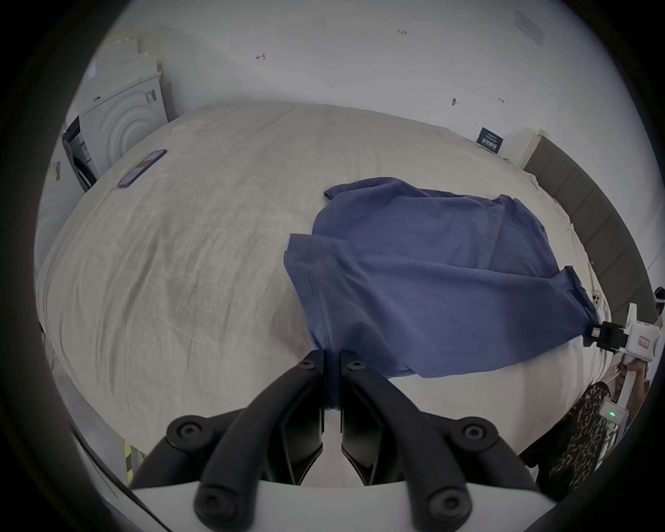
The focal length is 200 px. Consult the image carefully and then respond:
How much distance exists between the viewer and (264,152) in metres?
0.335

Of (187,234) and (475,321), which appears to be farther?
(187,234)

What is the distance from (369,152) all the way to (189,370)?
0.471 m

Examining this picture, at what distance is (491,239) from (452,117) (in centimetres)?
94.6

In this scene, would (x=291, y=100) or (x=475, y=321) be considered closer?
(x=475, y=321)

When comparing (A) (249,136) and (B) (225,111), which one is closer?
(A) (249,136)

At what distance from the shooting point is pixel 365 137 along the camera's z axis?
0.434 metres

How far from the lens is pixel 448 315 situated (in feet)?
0.595

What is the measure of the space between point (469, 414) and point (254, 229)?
0.333 m

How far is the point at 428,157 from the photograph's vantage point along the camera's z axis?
1.393 ft

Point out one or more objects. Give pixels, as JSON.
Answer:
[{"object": "phone", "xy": [142, 167]}]

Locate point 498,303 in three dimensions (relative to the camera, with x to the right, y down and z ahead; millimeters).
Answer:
(209, 47, 188)

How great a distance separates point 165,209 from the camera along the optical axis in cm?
23.3

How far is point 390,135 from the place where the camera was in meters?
0.481

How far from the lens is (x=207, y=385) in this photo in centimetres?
13.1

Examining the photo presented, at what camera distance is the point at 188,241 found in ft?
0.680

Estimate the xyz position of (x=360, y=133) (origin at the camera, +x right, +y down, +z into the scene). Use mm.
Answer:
(73, -363, 452)

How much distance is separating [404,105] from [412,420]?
3.732 ft
